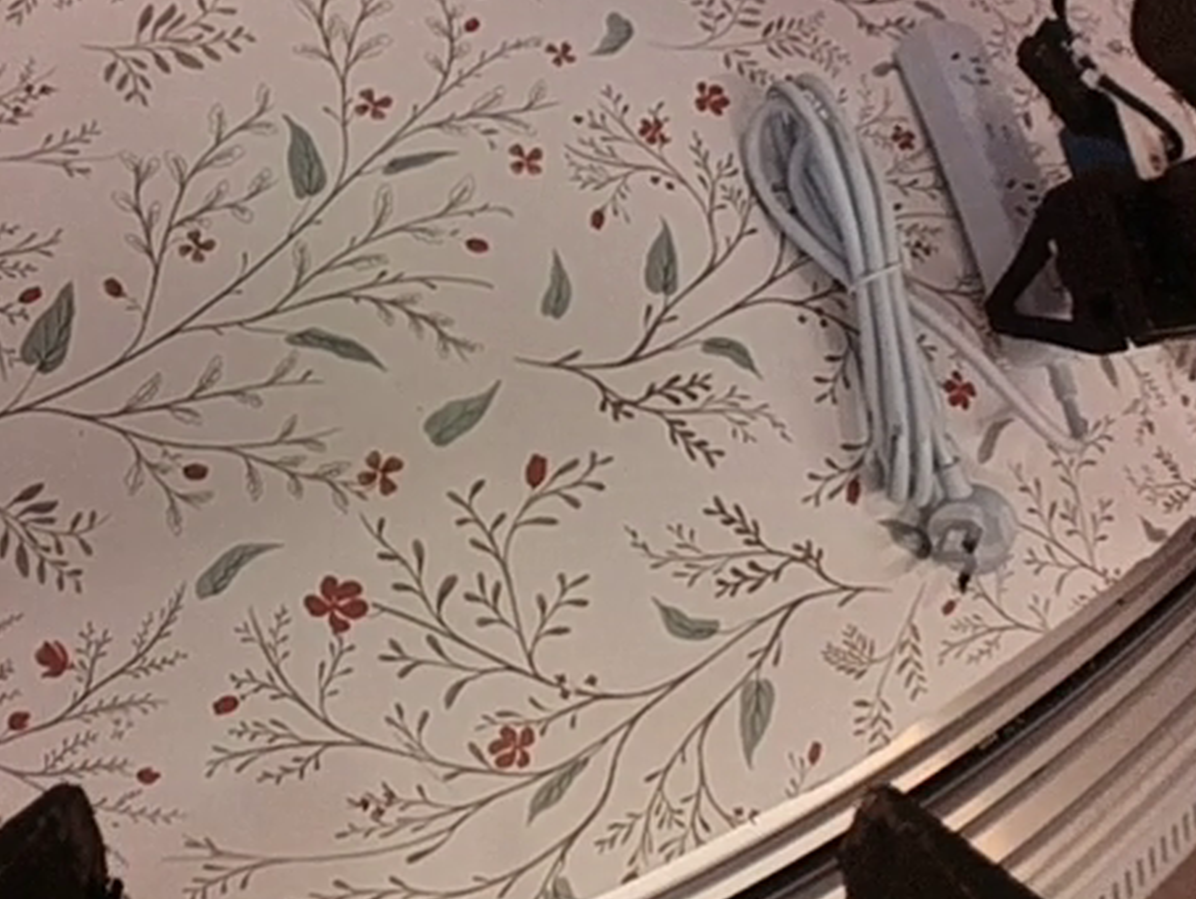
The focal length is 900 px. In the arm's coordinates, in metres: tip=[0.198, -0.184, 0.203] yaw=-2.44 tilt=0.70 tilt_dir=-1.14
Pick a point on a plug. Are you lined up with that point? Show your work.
Plug: at (970, 531)
Going straight down, the gripper lands at: (341, 687)
Offset right in the image: about 0.236 m
Offset up in the image: about 0.049 m
Image right, in the arm's axes = (cos(yaw), sin(yaw)) = (cos(-2.44), sin(-2.44)) = (-0.764, -0.645)
Image up, in the arm's axes = (-sin(yaw), cos(yaw)) = (0.645, -0.764)
Move = offset right * image right + offset up * image up = 0.236 * (-0.764, -0.645) + 0.049 * (0.645, -0.764) = (-0.149, -0.190) m
Target = tip + move = (0.198, -0.184) + (-0.149, -0.190) = (0.049, -0.374) m
Distance to move = sqrt((-0.149)^2 + (-0.190)^2) = 0.241 m
Lined up (within 0.02 m)? 0.241 >= 0.02, so no
